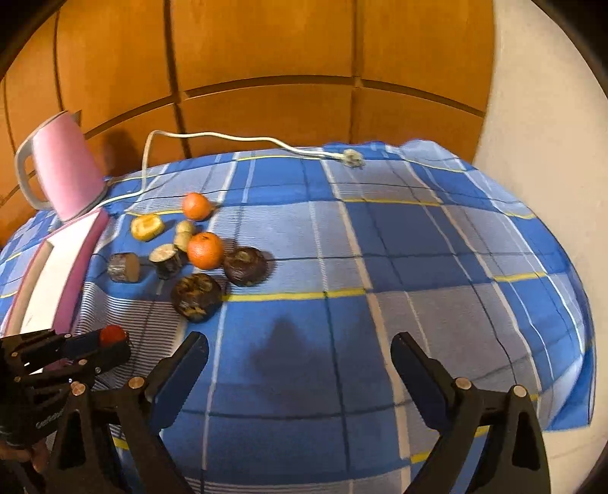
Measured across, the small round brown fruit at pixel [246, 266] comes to 4.2 centimetres.
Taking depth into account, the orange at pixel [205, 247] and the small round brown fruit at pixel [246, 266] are 4.7 centimetres apart.
